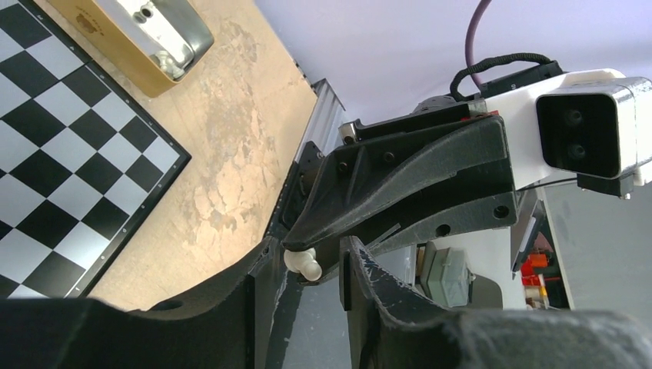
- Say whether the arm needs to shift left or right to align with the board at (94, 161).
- left
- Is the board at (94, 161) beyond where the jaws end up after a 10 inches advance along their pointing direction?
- no
